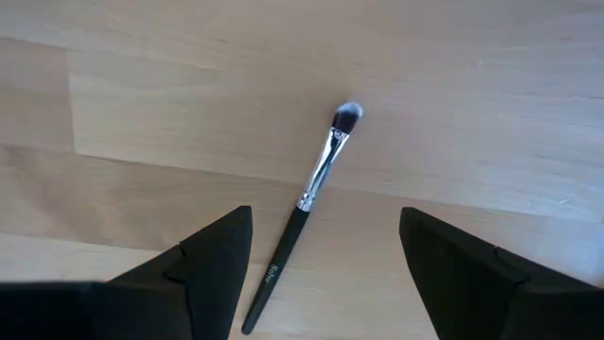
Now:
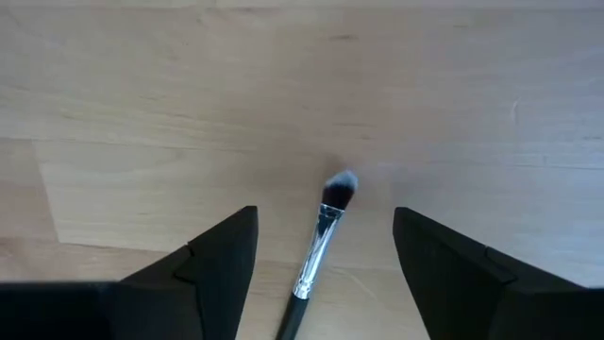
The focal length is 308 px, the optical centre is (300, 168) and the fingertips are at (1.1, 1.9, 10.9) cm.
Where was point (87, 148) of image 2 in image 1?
[122, 62]
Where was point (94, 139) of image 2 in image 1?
[131, 54]
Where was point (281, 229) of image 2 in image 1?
[289, 151]
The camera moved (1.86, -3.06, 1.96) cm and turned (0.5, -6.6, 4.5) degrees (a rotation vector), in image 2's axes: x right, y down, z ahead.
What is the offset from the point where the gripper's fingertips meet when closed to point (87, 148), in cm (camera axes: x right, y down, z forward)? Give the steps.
In image 1: (122, 62)
Lens distortion: small
Corrected for the turn = (122, 62) rotated by (-0.5, 6.6, -4.5) degrees = (160, 83)
Parallax in x = 160 - 87 = 73 px
Pixels from centre = 160 - 300 = -140 px
Depth = (focal length * move right - pixels from centre * move ahead) / parallax = (308 * 1.86 - (-140) * 1.96) / 73 = (572.88 - (-274.4)) / 73 = 847.28 / 73 = 11.6 cm
Right of the camera = (x - centre x) * depth / focal length = (87 - 300) * 11.6 / 308 = -8.0 cm
Down from the camera = (y - centre y) * depth / focal length = (148 - 168) * 11.6 / 308 = -0.8 cm
Offset = (right, down, depth) - fingertips = (-8.0, -0.8, 11.6) - (1.1, 1.9, 10.9) = (-9.1, -2.7, 0.7) cm
Between the fingers? no
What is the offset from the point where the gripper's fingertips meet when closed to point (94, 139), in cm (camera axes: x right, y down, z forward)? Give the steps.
In image 1: (131, 54)
Lens distortion: small
Corrected for the turn = (131, 54) rotated by (-0.5, 6.6, -4.5) degrees = (167, 75)
Parallax in x = 167 - 94 = 73 px
Pixels from centre = 167 - 300 = -133 px
Depth = (focal length * move right - pixels from centre * move ahead) / parallax = (308 * 1.86 - (-133) * 1.96) / 73 = (572.88 - (-260.68)) / 73 = 833.56 / 73 = 11.4 cm
Right of the camera = (x - centre x) * depth / focal length = (94 - 300) * 11.4 / 308 = -7.6 cm
Down from the camera = (y - centre y) * depth / focal length = (139 - 168) * 11.4 / 308 = -1.1 cm
Offset = (right, down, depth) - fingertips = (-7.6, -1.1, 11.4) - (1.1, 1.9, 10.9) = (-8.7, -3.0, 0.5) cm
Between the fingers? no
